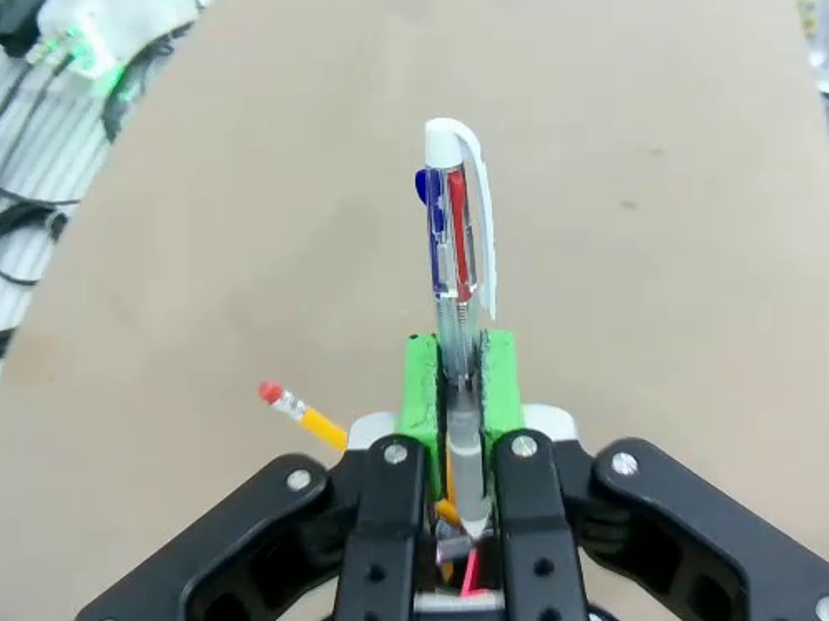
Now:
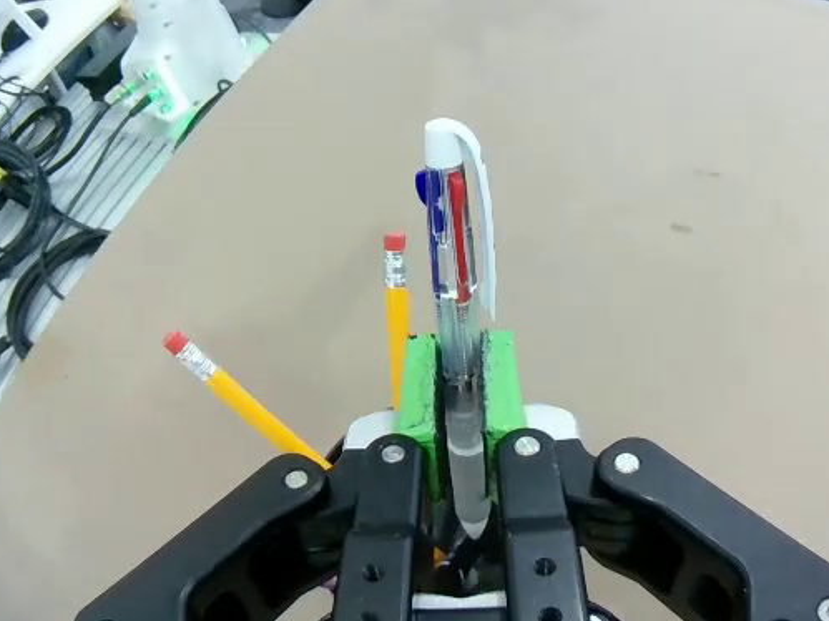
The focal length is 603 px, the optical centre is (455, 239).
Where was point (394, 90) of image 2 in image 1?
[340, 60]
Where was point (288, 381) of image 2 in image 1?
[278, 364]
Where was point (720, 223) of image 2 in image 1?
[655, 199]
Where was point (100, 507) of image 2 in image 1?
[113, 504]
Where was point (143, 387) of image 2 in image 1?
[134, 381]
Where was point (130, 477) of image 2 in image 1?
[138, 471]
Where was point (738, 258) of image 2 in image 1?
[671, 232]
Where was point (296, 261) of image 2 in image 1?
[267, 244]
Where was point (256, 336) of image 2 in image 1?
[240, 321]
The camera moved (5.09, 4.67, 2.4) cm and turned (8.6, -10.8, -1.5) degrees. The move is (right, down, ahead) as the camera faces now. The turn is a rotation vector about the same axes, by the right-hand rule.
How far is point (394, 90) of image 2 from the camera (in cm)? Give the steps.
Same point in image 1: (340, 60)
Lens distortion: too large to triangulate
Depth by eye ≈ 48.5 cm
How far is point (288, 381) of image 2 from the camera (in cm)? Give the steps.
Same point in image 1: (278, 364)
Lens distortion: small
Without the rotation = (278, 364) rotated by (-8.6, 10.8, 1.5) degrees = (387, 452)
Parallax in x = 387 - 288 = 99 px
Pixels from centre = 387 - 455 = -68 px
Depth = (focal length * move right - pixels from centre * move ahead) / parallax = (603 * 5.09 - (-68) * 2.4) / 99 = (3069.27 - (-163.2)) / 99 = 3232.47 / 99 = 32.7 cm
